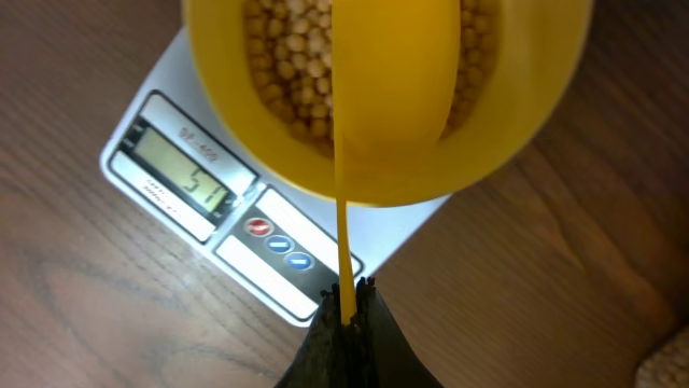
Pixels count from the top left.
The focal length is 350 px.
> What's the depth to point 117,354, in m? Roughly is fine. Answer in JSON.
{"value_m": 0.23}
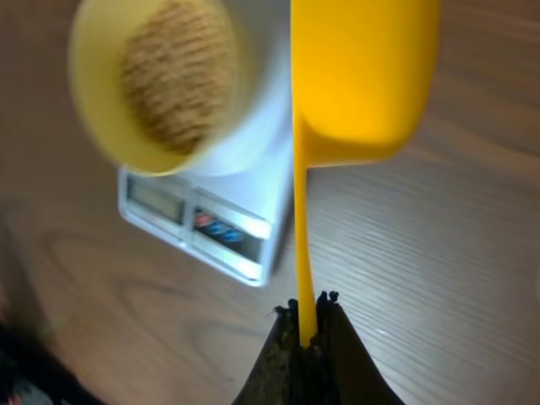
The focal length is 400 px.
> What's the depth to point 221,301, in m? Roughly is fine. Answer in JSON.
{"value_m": 0.35}
